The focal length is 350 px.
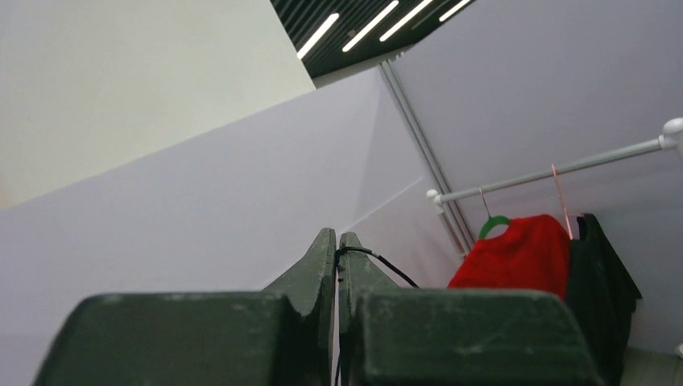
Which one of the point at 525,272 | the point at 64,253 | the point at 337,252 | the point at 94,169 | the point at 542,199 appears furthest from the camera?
the point at 542,199

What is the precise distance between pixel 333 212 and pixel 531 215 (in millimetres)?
529

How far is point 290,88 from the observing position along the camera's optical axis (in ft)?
3.326

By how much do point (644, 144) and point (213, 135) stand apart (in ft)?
2.601

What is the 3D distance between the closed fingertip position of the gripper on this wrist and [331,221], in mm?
736

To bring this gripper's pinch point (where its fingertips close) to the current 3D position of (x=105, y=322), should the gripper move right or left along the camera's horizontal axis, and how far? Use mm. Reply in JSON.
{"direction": "left", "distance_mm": 20}

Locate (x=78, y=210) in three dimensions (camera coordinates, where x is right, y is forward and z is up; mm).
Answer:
(-464, 608, -27)

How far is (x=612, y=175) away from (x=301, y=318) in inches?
36.26

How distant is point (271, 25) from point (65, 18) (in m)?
0.489

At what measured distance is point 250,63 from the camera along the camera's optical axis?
0.956 meters

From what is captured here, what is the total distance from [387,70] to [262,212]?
0.590 meters

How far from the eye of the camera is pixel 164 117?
0.810 m

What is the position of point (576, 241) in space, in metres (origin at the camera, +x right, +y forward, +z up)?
(0.418, 0.613, -0.083)

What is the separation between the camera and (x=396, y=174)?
102.6 cm

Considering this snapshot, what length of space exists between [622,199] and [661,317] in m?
0.306

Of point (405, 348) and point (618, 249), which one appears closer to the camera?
point (405, 348)

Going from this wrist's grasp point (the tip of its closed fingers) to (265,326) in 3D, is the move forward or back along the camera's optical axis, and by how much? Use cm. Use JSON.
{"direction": "back", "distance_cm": 11.5}

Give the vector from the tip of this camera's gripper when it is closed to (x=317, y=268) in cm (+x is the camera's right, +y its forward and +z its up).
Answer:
(-0.4, -5.0, -0.3)

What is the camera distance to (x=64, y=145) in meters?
0.696

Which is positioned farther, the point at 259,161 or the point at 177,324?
the point at 259,161

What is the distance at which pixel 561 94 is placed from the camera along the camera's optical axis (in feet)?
2.449

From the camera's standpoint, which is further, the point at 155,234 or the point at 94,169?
the point at 94,169

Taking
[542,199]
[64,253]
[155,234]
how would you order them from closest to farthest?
[64,253]
[155,234]
[542,199]

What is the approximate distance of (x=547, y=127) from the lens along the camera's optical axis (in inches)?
31.37

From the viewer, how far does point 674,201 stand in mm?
689

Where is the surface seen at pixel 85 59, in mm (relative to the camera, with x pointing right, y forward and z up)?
(-551, 743, 293)

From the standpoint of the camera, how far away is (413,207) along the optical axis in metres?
1.037
